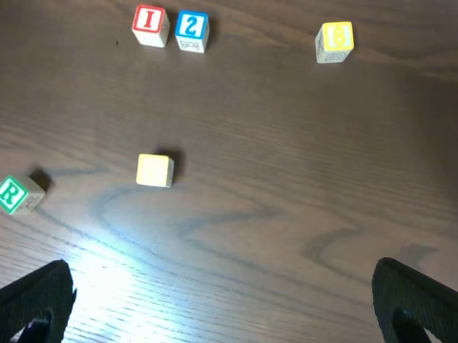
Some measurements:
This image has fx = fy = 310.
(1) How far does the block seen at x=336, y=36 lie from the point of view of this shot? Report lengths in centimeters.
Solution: 31 cm
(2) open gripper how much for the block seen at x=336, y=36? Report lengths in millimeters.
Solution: 38 mm
